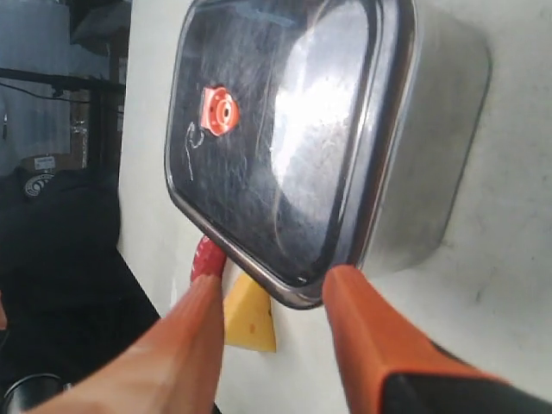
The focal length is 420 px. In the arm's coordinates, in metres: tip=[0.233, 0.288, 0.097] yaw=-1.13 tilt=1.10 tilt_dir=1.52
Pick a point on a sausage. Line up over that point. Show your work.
Sausage: at (204, 257)
Spot straight below the gripper: (512, 285)
Error right in the image ≈ -0.286 m
Error up in the image ≈ -0.011 m (as if seen from straight overhead; perspective puts the point's pixel above the landing spot)
Image right, in the arm's axes = (cos(yaw), sin(yaw)) = (cos(-1.13), sin(-1.13)) = (0.427, -0.904)
Image up, in the arm's axes = (-sin(yaw), cos(yaw)) = (0.904, 0.427)
Move = error right × image right + error up × image up = -0.286 × (0.427, -0.904) + (-0.011) × (0.904, 0.427) = (-0.132, 0.254) m
Target = tip + move = (0.233, 0.288) + (-0.132, 0.254) = (0.101, 0.542) m
Length of the move = √((-0.132)² + 0.254²) = 0.286 m
Lined up before the move (within 0.02 m)? 0.286 ≥ 0.02, so no
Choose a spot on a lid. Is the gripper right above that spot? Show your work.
Lid: at (285, 147)
Spot straight below the gripper: (512, 285)
Error right in the image ≈ -0.060 m
Error up in the image ≈ 0.059 m
Image right, in the arm's axes = (cos(yaw), sin(yaw)) = (cos(-1.13), sin(-1.13)) = (0.427, -0.904)
Image up, in the arm's axes = (-sin(yaw), cos(yaw)) = (0.904, 0.427)
Move = error right × image right + error up × image up = -0.060 × (0.427, -0.904) + 0.059 × (0.904, 0.427) = (0.028, 0.079) m
Target = tip + move = (0.233, 0.288) + (0.028, 0.079) = (0.261, 0.367) m
Length of the move = √(0.028² + 0.079²) = 0.084 m
Lined up (within 0.02 m)? 0.084 ≥ 0.02, so no
